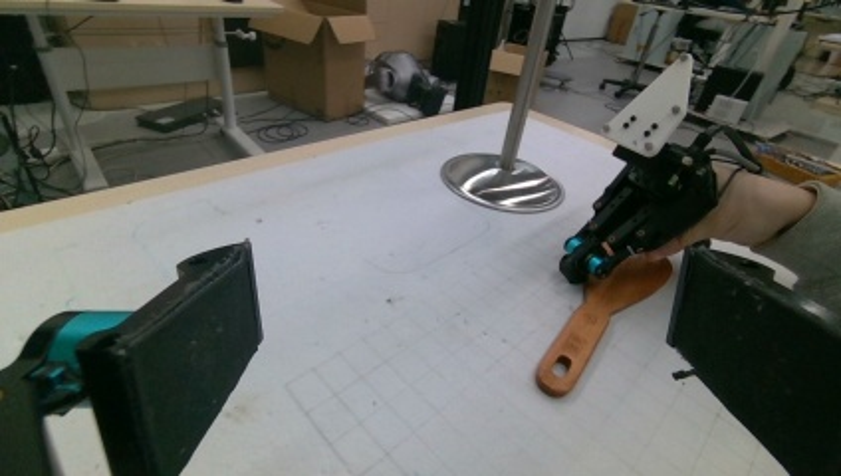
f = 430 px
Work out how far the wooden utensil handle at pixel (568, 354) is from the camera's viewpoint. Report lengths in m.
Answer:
0.29 metres or so.
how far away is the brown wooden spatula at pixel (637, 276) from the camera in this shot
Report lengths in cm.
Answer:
It's roughly 38 centimetres from the lens.
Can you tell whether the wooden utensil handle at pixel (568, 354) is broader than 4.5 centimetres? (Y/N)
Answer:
N
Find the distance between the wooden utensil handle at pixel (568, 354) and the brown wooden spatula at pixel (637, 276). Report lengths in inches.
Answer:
Roughly 5 inches in a straight line.
